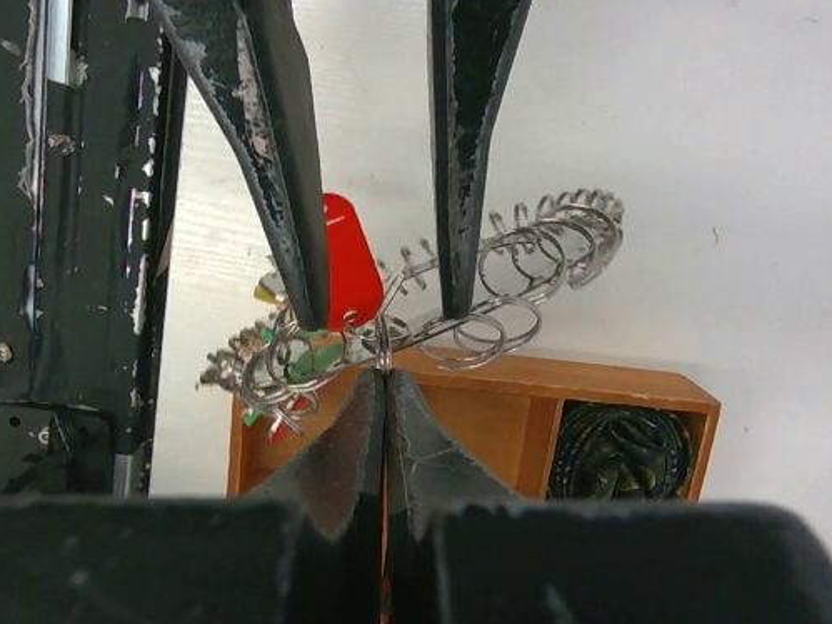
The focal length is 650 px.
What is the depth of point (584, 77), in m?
0.352
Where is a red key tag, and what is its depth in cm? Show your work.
Pixel: (355, 289)
Opposite edges: (351, 204), (356, 325)
Size in the image = √((356 − 351)² + (325 − 204)²) = 121 px
Physical size ≈ 3.5 cm
Distance from the camera = focal length × physical size ÷ size in the image = 650 × 3.5 ÷ 121 = 18.8 cm
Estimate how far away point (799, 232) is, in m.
0.375
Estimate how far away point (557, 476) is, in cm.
35.4
